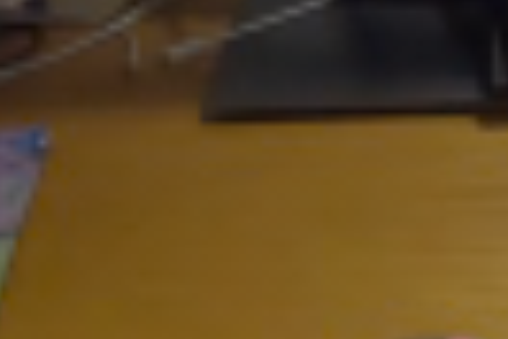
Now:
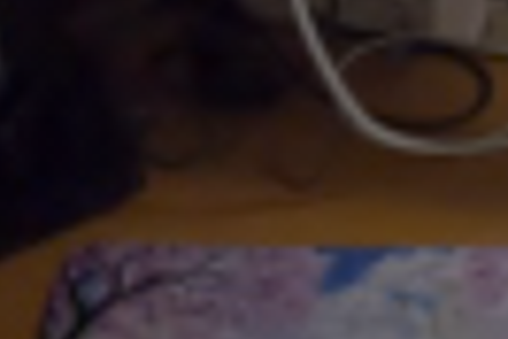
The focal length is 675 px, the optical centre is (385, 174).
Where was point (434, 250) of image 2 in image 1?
out of view
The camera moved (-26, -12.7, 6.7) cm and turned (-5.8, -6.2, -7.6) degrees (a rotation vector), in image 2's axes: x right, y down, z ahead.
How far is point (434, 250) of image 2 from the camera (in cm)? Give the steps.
Same point in image 1: out of view, so can't triangulate
Estimated depth: about 31.1 cm
